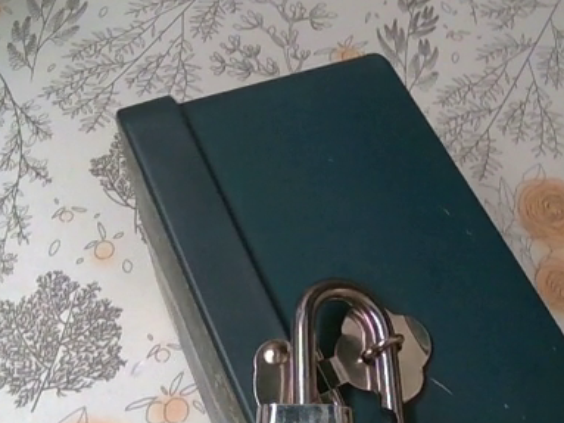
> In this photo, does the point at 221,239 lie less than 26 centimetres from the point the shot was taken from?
yep
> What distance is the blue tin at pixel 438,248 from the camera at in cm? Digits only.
13.6
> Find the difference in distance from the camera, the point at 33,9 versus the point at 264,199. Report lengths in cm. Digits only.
19.5
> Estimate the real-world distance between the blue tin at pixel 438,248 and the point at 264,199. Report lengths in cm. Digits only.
4.3
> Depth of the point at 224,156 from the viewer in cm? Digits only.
14.4
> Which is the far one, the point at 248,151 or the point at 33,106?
point at 33,106
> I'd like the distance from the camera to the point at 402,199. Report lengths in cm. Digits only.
14.3
